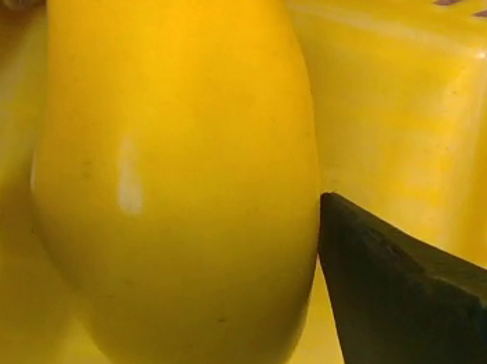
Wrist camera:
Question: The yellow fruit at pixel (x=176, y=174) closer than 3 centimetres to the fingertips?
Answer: No.

